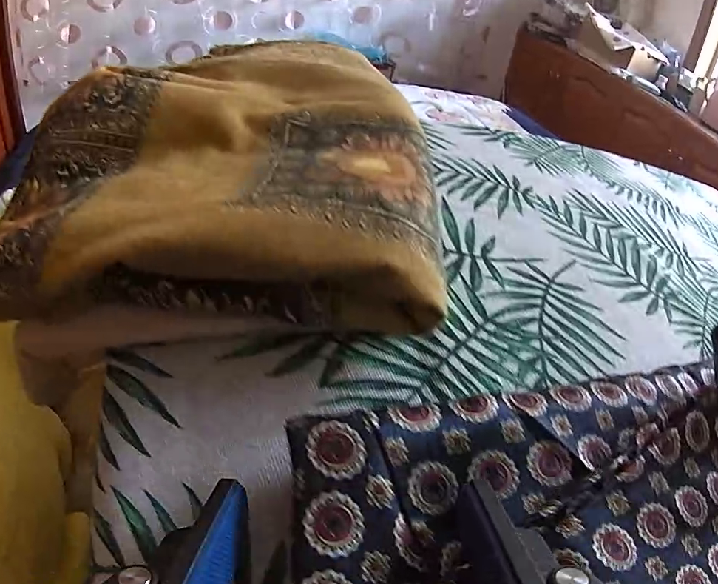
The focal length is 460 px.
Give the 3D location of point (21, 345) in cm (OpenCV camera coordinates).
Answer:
(-13.0, 1.4, 14.1)

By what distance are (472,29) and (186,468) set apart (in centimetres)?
222.4

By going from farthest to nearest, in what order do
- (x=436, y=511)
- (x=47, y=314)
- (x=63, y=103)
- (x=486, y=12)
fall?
(x=486, y=12), (x=63, y=103), (x=47, y=314), (x=436, y=511)

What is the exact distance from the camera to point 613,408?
138mm

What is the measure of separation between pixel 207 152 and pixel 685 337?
256mm

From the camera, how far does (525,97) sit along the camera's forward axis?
1.965m

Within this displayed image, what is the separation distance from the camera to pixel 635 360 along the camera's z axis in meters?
0.185

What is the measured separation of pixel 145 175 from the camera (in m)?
0.156

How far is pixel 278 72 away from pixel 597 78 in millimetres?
1800

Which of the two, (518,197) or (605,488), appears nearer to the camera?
(605,488)

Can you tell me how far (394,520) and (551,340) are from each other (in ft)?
0.375

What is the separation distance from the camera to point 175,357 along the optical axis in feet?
0.490

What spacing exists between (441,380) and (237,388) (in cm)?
7.1

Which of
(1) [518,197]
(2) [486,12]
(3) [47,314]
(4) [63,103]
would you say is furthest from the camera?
(2) [486,12]

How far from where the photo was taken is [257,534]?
0.358 ft

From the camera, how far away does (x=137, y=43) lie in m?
1.509

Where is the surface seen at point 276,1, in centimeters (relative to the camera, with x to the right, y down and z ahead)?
(-31.9, -121.0, 158.3)

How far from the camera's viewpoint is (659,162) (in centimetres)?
132.1

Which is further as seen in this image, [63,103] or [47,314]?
[63,103]

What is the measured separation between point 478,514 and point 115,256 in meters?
0.120

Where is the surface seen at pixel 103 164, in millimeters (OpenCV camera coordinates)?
(-105, -58, 166)

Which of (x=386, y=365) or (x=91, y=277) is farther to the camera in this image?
(x=386, y=365)

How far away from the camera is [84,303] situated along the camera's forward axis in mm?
132
